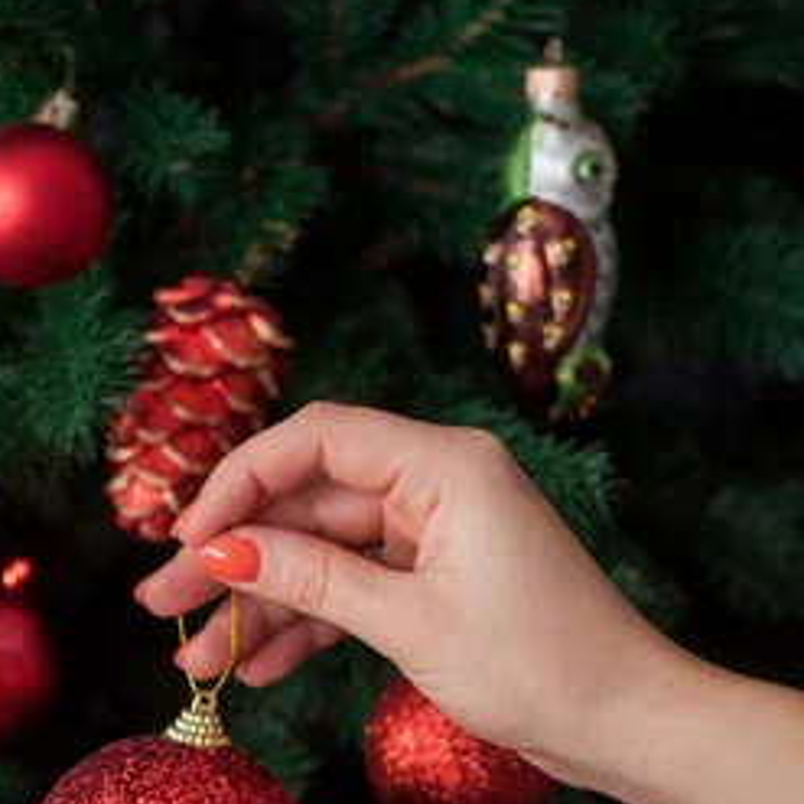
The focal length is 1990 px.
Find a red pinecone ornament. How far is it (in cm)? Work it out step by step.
Location: (193, 398)
Opposite edges: (135, 535), (245, 288)
Size in the image = √((245 - 135)² + (535 - 288)²) = 270 px
Physical size ≈ 8.0 cm
Distance = focal length · physical size / size in the image = 1990 · 8.0 / 270 = 59.0 cm
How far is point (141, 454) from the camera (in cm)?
59.1
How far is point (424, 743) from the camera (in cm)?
57.8
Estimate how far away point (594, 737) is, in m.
0.49
